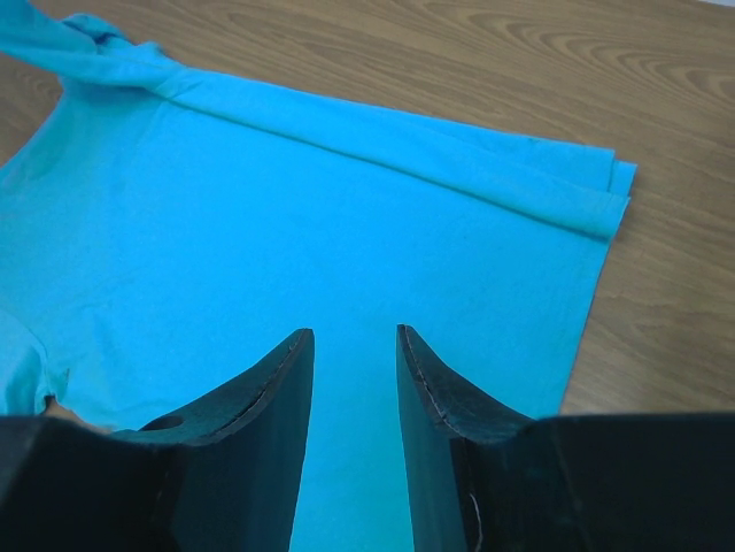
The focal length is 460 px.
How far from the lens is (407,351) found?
0.119 metres

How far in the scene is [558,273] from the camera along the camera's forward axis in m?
0.298

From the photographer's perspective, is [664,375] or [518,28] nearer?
[664,375]

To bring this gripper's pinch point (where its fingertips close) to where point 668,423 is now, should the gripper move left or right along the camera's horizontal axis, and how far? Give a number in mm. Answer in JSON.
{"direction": "right", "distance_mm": 27}

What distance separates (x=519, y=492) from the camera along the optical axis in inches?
1.46

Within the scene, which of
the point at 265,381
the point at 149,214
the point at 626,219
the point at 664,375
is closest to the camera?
the point at 265,381

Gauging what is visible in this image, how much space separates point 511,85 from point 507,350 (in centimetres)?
20.6

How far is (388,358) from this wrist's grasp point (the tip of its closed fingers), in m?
0.172

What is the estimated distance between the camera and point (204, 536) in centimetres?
6.0

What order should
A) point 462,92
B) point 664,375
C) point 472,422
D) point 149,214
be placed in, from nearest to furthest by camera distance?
point 472,422 < point 664,375 < point 462,92 < point 149,214

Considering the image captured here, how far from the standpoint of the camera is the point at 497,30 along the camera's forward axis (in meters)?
0.370

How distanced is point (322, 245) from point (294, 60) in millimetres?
198

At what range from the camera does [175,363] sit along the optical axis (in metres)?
0.367

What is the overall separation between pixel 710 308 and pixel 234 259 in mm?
337

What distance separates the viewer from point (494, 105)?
1.150 ft

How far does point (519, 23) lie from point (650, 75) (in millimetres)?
110

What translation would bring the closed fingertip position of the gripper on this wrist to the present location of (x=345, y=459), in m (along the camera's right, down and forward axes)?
(-0.011, 0.102, 0.155)

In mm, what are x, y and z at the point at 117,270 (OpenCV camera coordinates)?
(-232, -8, 415)

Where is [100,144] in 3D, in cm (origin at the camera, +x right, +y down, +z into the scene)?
(-28.4, -14.2, 47.3)

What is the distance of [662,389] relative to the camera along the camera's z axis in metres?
0.262

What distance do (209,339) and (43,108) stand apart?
1.305 feet

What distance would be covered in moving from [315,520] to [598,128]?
1.093ft

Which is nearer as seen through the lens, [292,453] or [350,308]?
[292,453]

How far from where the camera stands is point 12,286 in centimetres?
44.9

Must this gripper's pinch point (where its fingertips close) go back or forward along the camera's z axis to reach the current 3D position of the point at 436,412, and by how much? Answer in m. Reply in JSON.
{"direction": "back", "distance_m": 0.070}

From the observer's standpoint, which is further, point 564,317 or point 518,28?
point 518,28

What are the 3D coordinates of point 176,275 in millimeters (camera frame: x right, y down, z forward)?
(-168, -3, 394)
